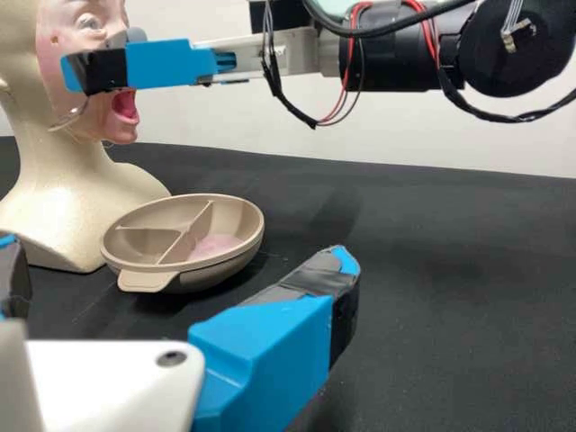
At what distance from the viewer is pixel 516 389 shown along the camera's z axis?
0.926 ft

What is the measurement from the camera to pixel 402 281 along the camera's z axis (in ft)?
1.279

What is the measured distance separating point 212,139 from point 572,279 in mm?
638

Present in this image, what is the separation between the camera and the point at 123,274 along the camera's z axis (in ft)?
1.132

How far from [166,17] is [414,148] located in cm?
50.2

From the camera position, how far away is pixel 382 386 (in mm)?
288

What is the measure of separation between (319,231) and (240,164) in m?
0.279

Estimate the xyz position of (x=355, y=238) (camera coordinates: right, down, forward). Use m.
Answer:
(0.080, 0.025, 0.462)

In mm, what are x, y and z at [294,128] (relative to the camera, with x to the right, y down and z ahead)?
(12, -164, 727)

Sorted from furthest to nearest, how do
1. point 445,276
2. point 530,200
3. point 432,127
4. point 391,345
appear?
point 432,127, point 530,200, point 445,276, point 391,345

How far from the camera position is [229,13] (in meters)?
0.674

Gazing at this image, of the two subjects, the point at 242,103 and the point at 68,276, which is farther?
the point at 242,103

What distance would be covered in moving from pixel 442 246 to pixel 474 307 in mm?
98

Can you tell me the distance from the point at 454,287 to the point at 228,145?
1.784 feet

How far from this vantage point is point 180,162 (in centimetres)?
72.1

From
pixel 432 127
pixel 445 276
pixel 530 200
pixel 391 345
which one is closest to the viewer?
pixel 391 345

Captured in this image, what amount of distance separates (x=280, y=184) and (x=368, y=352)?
34.7cm

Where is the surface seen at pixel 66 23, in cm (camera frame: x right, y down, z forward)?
(-19.5, -16.9, 34.8)

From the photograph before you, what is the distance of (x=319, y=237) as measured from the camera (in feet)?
1.536

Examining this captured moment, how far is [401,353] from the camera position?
1.027 feet

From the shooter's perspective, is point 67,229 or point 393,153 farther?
point 393,153

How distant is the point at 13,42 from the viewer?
36.6cm

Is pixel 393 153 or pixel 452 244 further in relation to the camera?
pixel 393 153
